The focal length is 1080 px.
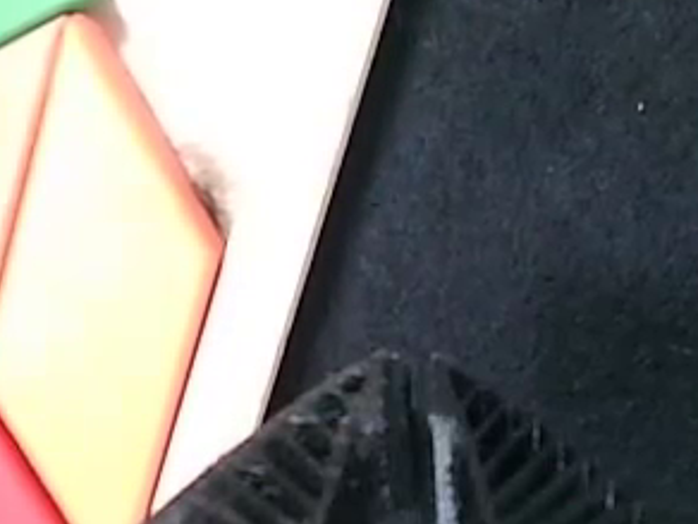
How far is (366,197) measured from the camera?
152 millimetres

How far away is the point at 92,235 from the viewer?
0.146m

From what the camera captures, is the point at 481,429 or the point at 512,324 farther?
the point at 512,324

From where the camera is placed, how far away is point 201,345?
15.1cm

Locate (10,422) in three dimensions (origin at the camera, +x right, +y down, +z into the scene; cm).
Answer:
(-4.4, 2.1, 15.0)

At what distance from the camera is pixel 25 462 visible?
0.152 meters

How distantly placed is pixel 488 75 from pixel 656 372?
4.9 centimetres

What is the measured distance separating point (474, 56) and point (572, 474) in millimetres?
65

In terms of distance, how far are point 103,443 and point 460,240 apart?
0.055m

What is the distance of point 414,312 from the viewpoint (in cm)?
15.4

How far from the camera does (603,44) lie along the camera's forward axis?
5.80 inches

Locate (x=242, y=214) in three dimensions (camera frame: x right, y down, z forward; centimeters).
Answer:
(-1.4, -0.6, 15.0)

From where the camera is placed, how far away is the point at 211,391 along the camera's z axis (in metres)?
0.152

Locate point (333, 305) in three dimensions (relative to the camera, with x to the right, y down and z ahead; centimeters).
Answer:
(-0.2, 0.6, 15.5)

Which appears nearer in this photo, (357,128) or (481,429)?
(481,429)

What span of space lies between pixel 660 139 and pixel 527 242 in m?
0.024

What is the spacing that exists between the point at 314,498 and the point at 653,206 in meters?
0.070

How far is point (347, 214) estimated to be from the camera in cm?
15.3

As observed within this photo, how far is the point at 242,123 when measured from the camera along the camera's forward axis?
15.0cm

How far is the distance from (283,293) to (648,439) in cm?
5.7
